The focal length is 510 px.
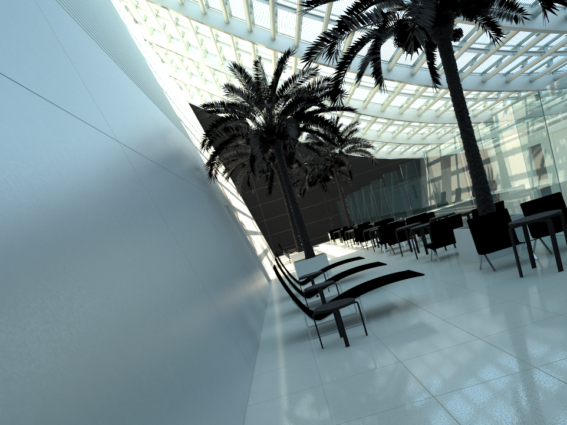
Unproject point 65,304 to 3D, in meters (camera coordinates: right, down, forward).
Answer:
(-1.14, 0.47, 2.63)

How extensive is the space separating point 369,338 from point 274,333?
257cm

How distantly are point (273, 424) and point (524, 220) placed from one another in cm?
481

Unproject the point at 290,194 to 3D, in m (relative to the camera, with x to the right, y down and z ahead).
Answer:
(0.20, -0.52, 15.83)

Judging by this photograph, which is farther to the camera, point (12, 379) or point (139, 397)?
point (139, 397)

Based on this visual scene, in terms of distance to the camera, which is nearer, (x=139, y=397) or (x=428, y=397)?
(x=139, y=397)

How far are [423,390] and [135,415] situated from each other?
2.47 metres

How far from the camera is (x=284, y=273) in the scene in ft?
33.5

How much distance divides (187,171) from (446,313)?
748 cm

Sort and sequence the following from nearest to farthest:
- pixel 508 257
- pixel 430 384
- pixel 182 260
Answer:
pixel 430 384 < pixel 182 260 < pixel 508 257

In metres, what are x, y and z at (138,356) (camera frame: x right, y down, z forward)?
(-0.91, 0.90, 3.12)

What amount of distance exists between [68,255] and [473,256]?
27.3ft

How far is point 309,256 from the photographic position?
15.7 m

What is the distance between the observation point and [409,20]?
8.57 metres

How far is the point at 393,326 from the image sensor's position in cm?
655

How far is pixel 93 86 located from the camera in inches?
273

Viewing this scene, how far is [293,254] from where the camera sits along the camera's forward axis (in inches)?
837

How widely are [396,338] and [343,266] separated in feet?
34.8

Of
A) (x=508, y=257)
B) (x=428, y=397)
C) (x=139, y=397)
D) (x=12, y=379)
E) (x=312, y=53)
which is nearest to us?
(x=12, y=379)

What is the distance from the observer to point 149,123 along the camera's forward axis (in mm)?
10430

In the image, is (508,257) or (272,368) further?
(508,257)

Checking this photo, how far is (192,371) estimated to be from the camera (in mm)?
3978

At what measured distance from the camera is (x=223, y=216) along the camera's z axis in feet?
48.5
